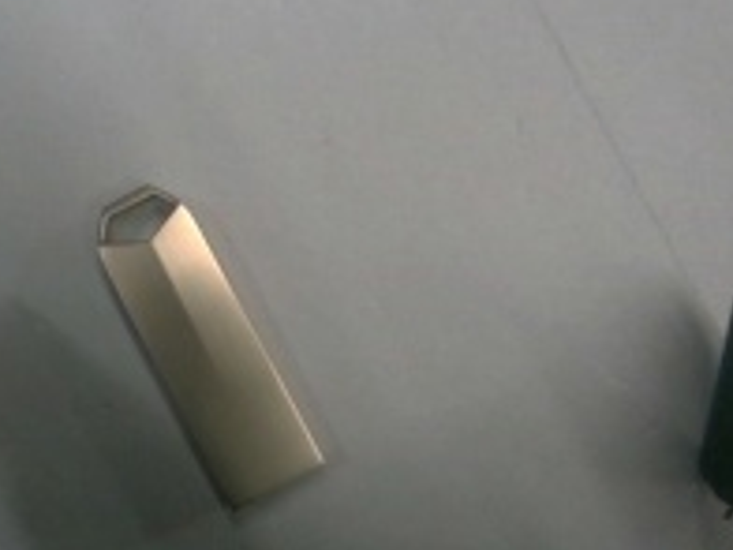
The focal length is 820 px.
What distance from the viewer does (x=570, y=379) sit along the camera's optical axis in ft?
0.34

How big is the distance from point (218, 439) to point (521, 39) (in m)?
0.06

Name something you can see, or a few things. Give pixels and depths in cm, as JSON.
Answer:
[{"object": "small metal USB stick", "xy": [211, 353], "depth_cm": 9.6}]

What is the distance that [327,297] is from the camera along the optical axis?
10.0cm

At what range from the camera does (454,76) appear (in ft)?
0.34

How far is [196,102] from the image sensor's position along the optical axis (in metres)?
0.10

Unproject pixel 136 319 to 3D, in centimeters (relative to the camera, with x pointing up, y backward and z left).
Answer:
(-0.5, -9.5, 2.8)

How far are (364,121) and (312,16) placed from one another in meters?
0.01

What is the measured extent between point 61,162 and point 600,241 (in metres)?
0.07

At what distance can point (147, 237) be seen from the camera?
96 mm

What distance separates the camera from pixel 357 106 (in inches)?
4.05

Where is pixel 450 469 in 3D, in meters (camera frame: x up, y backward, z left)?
(-0.024, -0.101, -0.010)

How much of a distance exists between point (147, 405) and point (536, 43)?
2.61 inches

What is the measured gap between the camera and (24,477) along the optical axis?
0.308 ft

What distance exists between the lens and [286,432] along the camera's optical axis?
0.318 feet
